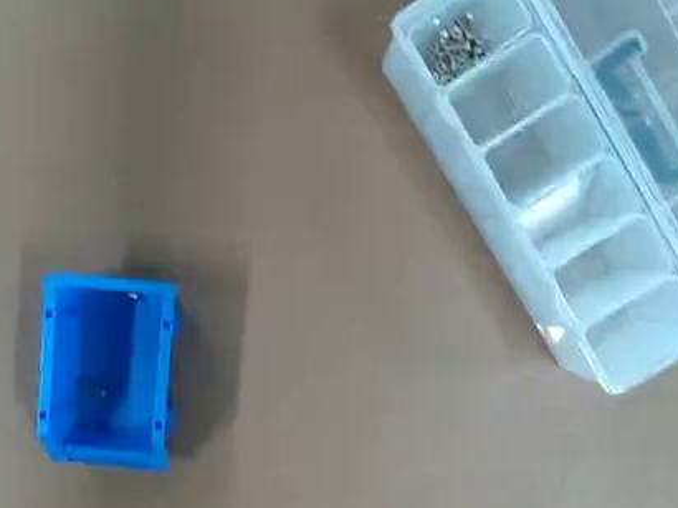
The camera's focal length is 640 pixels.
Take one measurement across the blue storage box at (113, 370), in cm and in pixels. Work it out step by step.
True span ≈ 11.2 cm
Endpoints: (40, 367), (169, 374)
Span in the image = √((169 − 40)² + (374 − 367)²) = 129 px
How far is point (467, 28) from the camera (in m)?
0.57
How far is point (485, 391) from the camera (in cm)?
62.5
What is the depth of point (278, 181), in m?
0.61
